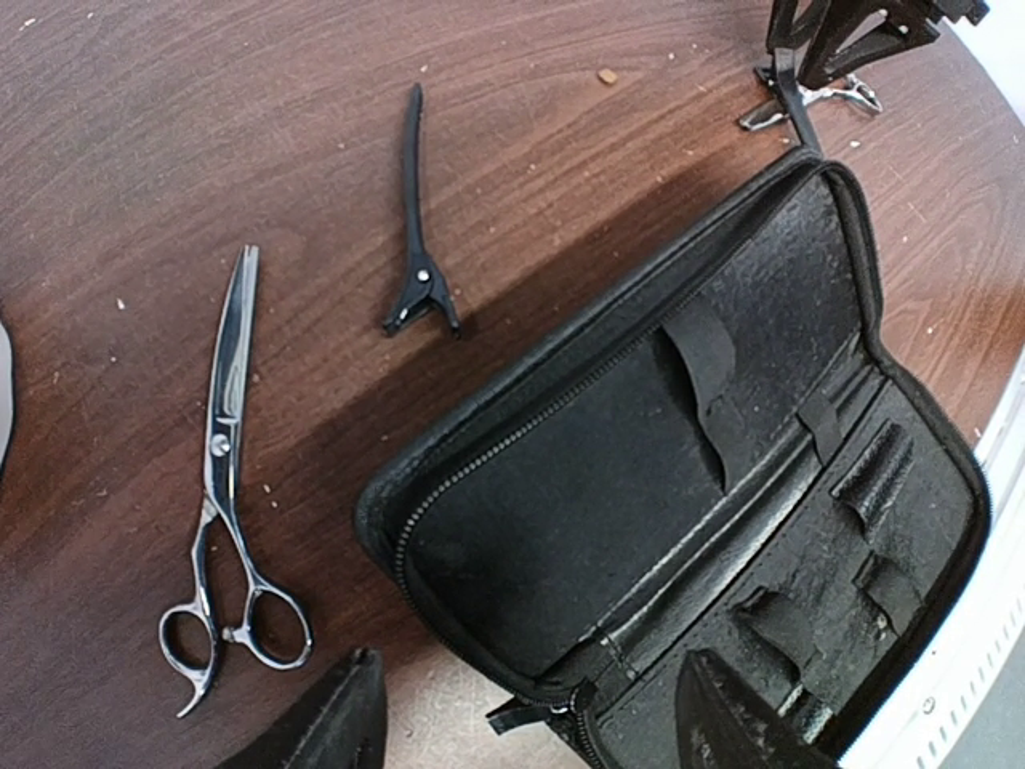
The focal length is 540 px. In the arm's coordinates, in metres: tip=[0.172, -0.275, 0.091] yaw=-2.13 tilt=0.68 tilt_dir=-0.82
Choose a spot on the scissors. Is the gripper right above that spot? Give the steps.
Scissors: at (221, 463)
Where the gripper would land: (492, 629)
Error right in the image ≈ -0.089 m
Error up in the image ≈ 0.044 m
Image right, in the arm's axes = (cos(yaw), sin(yaw)) = (cos(-2.13), sin(-2.13)) = (-0.531, -0.848)
Image up, in the arm's axes = (-sin(yaw), cos(yaw)) = (0.848, -0.531)
Move = error right · image right + error up · image up = -0.089 · (-0.531, -0.848) + 0.044 · (0.848, -0.531) = (0.085, 0.052) m
Goal = tip + move = (0.172, -0.275) + (0.085, 0.052) = (0.257, -0.223) m
Length of the move = √(0.085² + 0.052²) = 0.100 m
Lined up (within 0.02 m)? 0.100 ≥ 0.02, so no
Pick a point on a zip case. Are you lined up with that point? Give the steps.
Zip case: at (699, 527)
Where the gripper would land: (492, 629)
Error right in the image ≈ 0.075 m
Error up in the image ≈ 0.028 m
Image right, in the arm's axes = (cos(yaw), sin(yaw)) = (cos(-2.13), sin(-2.13)) = (-0.531, -0.848)
Image up, in the arm's axes = (-sin(yaw), cos(yaw)) = (0.848, -0.531)
Move = error right · image right + error up · image up = 0.075 · (-0.531, -0.848) + 0.028 · (0.848, -0.531) = (-0.016, -0.078) m
Goal = tip + move = (0.172, -0.275) + (-0.016, -0.078) = (0.156, -0.353) m
Length of the move = √((-0.016)² + (-0.078)²) = 0.080 m
Lined up (within 0.02 m)? 0.080 ≥ 0.02, so no
